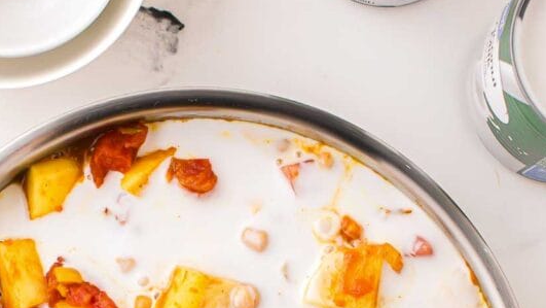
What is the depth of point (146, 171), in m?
0.724
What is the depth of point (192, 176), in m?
0.723
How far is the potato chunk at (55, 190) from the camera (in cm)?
72.2
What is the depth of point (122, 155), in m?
0.725
